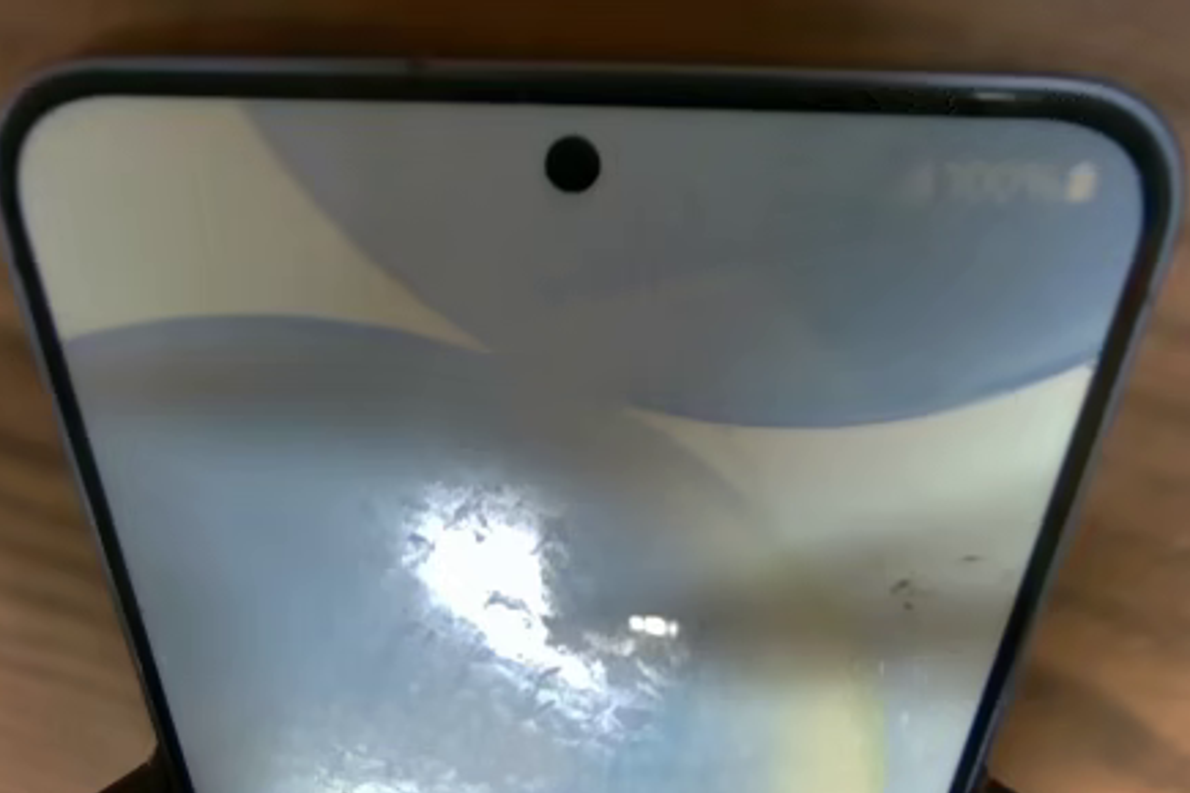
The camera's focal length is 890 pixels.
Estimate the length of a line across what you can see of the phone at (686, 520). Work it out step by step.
Actual size ≈ 7.6 cm
Edges: (94, 520), (1068, 520)
Size in the image = 1068 - 94 = 974 px
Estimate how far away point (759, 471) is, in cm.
6.6
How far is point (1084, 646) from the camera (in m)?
0.084
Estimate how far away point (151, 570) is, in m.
0.072
